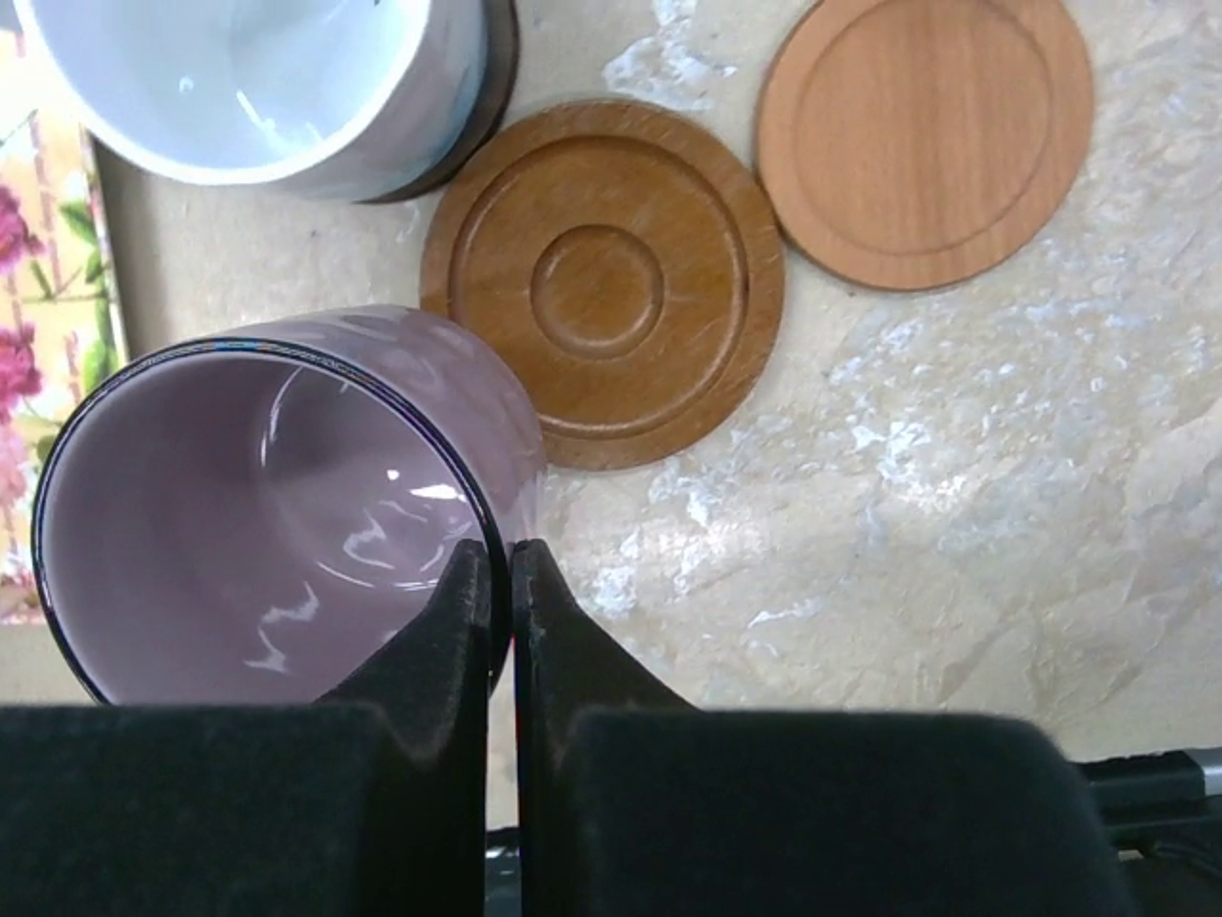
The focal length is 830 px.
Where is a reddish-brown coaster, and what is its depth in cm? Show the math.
Pixel: (606, 249)
Endpoints: (501, 135), (729, 412)
Size in pixels = √((729 − 501)² + (412 − 135)²) = 359 px
Real size ≈ 10.7 cm
Distance = focal length × real size ÷ size in pixels = 830 × 10.7 ÷ 359 = 24.7 cm
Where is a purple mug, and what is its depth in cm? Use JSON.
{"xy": [273, 472], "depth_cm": 19.5}
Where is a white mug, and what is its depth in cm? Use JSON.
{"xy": [308, 96], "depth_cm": 25.0}
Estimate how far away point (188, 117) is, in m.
0.206
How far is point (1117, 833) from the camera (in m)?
0.268
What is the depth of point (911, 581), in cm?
27.1
